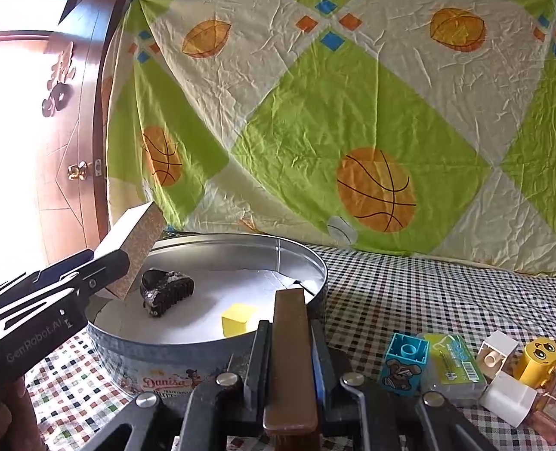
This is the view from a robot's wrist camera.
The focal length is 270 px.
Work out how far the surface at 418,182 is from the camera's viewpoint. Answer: roughly 17.2 inches
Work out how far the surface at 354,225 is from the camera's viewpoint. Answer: roughly 20.1 inches
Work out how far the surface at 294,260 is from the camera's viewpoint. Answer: roughly 13.7 inches
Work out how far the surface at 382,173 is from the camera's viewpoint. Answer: roughly 18.1 inches
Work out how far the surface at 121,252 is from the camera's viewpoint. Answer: roughly 6.0 inches
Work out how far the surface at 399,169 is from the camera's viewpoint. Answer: roughly 17.5 inches
